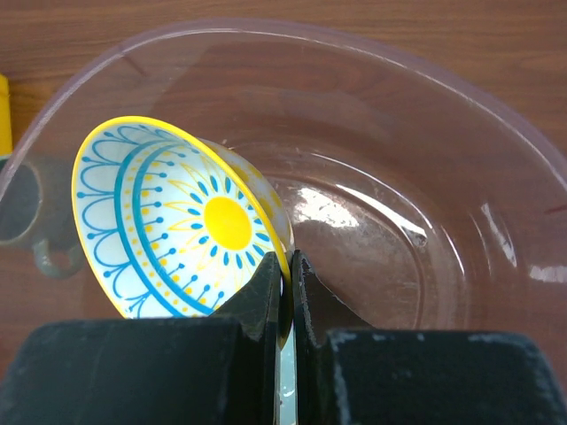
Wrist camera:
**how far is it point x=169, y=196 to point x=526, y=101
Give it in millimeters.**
Close to 345 millimeters.

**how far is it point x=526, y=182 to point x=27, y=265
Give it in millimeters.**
Close to 432 millimeters.

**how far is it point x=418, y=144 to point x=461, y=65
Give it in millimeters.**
Close to 120 millimeters.

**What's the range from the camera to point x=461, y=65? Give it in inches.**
Somewhere near 14 inches.

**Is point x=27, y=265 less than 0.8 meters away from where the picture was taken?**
Yep.

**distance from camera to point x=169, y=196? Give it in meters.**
0.19 meters or so.

